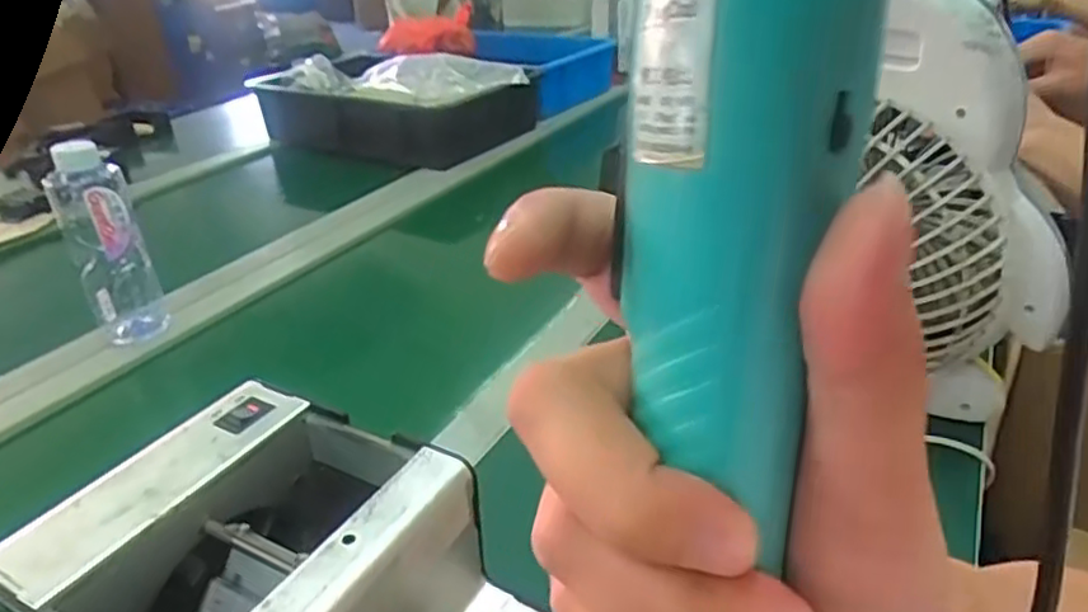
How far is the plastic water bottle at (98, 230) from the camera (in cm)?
64.5
